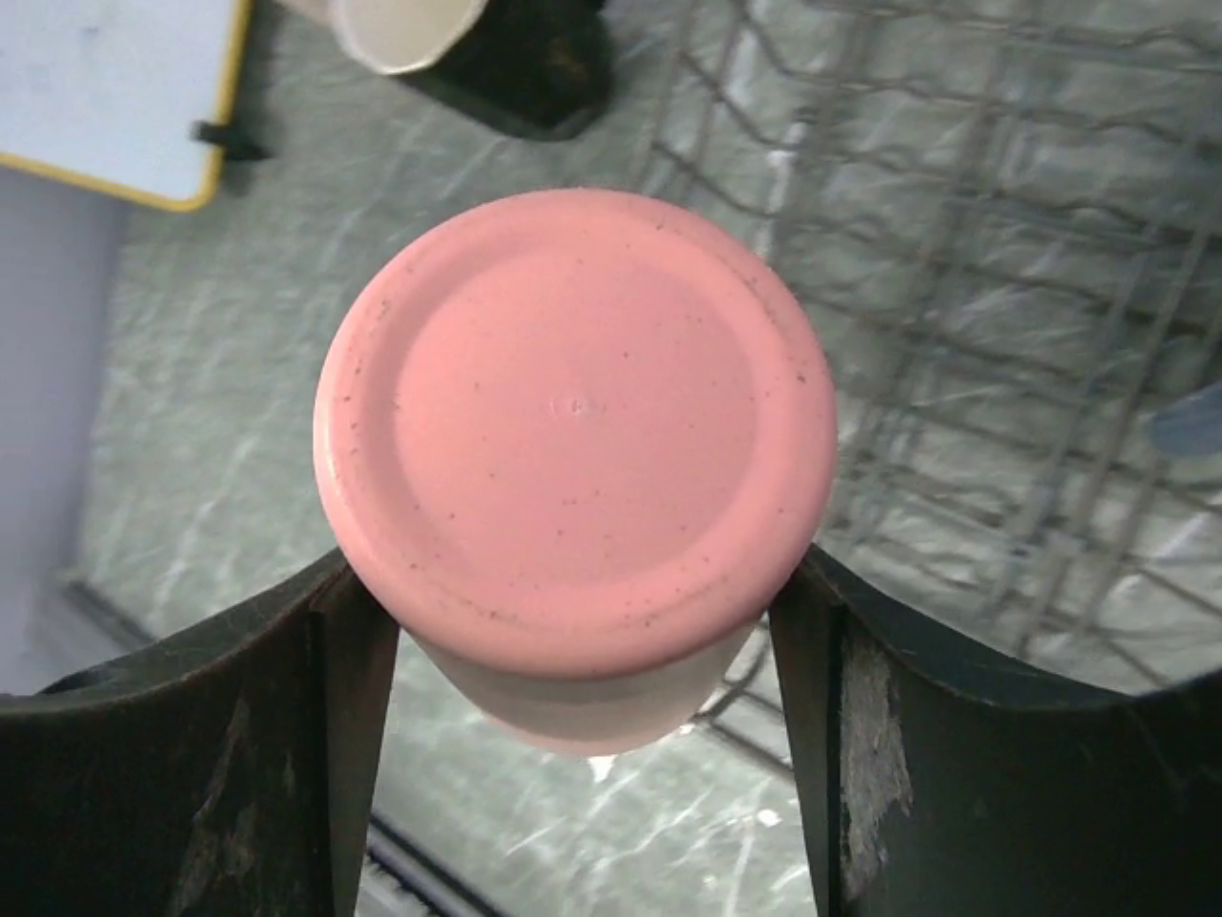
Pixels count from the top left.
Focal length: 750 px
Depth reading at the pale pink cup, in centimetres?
Depth: 9.6 cm.
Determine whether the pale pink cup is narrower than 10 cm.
Yes.
